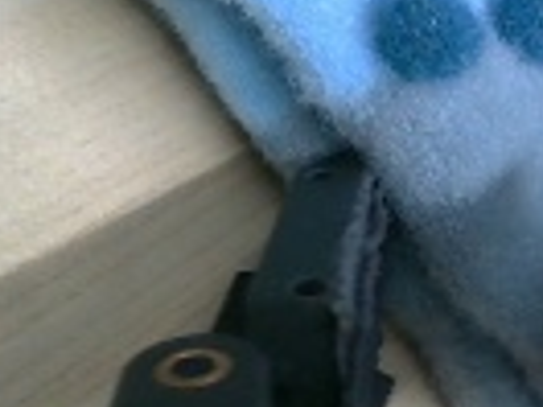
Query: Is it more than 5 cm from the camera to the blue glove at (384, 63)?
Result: yes
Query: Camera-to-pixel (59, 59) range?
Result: around 9.9 cm
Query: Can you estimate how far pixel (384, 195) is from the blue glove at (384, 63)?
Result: around 1.3 cm
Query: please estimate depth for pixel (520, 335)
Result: around 9.1 cm
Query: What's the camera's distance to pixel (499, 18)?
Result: around 9.6 cm
